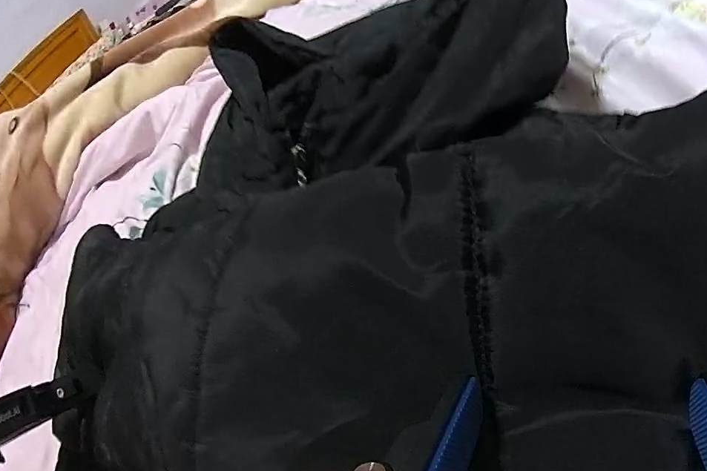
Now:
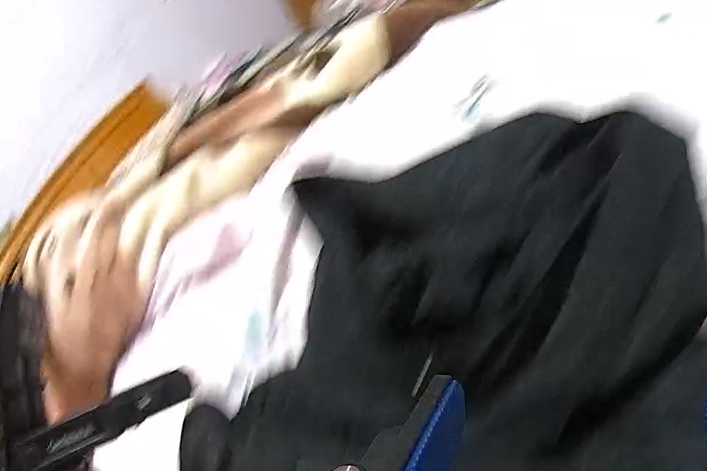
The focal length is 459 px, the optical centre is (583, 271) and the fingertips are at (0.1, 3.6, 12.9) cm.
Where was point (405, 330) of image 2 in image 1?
[291, 135]
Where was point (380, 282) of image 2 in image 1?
[276, 103]
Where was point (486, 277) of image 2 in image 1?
[369, 81]
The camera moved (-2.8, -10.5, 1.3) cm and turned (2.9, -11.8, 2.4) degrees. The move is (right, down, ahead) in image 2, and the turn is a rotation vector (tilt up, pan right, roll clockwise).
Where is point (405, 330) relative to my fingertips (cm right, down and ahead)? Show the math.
Match in image 1: (291, 135)
Lens distortion: too large to triangulate
Depth ≈ 25.9 cm
Right of the camera ≈ -10.7 cm
Down from the camera ≈ 3.5 cm
Offset = (right, down, depth) - fingertips = (-10.7, 3.5, 25.9) - (0.1, 3.6, 12.9) = (-10.8, -0.1, 13.0) cm
If I closed now, would that point be between the fingertips? no
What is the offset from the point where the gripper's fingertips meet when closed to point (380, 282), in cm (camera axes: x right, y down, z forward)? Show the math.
Match in image 1: (276, 103)
Lens distortion: too large to triangulate
Depth ≈ 27.9 cm
Right of the camera ≈ -13.3 cm
Down from the camera ≈ 0.8 cm
Offset = (right, down, depth) - fingertips = (-13.3, 0.8, 27.9) - (0.1, 3.6, 12.9) = (-13.4, -2.8, 15.0) cm
If I closed now, would that point be between the fingertips? no
